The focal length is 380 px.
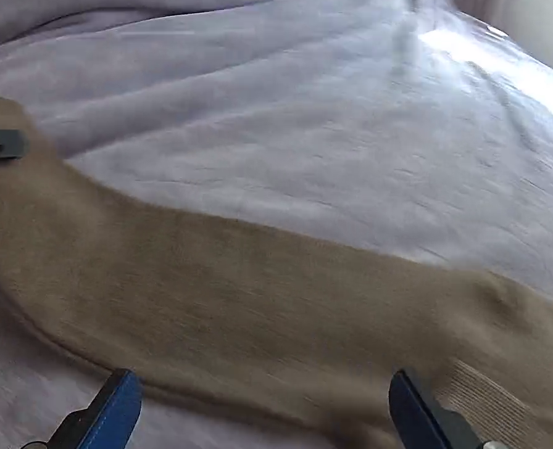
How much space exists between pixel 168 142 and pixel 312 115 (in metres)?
0.155

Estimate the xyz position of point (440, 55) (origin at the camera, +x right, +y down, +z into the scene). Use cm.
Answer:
(32.7, -34.8, 65.7)

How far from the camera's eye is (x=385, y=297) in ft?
0.721

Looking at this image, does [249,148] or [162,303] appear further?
[249,148]

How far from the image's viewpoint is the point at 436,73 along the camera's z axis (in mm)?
565

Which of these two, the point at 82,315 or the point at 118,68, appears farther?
the point at 118,68

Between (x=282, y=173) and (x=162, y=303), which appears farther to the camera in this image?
(x=282, y=173)

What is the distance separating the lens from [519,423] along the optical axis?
0.158 m

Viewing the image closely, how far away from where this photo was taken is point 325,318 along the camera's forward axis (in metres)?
0.201

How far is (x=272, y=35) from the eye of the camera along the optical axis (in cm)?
48.5

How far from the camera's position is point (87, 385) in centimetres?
16.4

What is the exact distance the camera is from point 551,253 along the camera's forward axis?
278mm

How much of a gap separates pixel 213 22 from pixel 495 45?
0.860 meters

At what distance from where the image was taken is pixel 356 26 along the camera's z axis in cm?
58.5

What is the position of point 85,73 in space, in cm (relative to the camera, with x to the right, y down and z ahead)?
(-19.4, -16.3, 33.7)

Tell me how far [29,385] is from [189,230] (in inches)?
5.28

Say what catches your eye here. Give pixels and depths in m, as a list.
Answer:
- tan knitted sweater (249, 286): 0.209 m

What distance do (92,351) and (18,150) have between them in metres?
0.108
